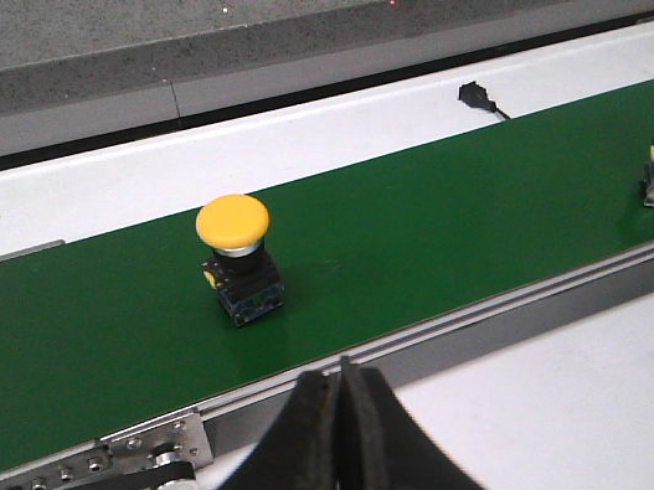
1. Planning a pinch grasp: is the yellow button at pixel x=233, y=220 narrower than the 67mm finger gap?
Yes
